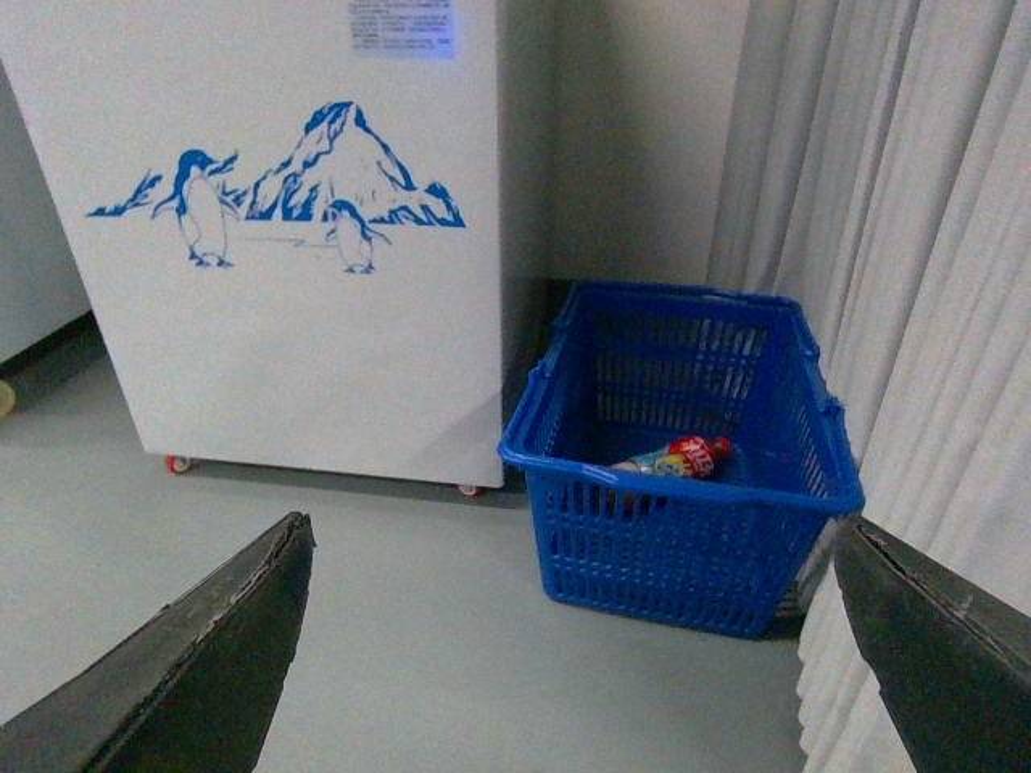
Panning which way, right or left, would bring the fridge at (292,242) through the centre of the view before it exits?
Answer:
left
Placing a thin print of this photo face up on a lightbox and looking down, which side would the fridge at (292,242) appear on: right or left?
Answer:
left
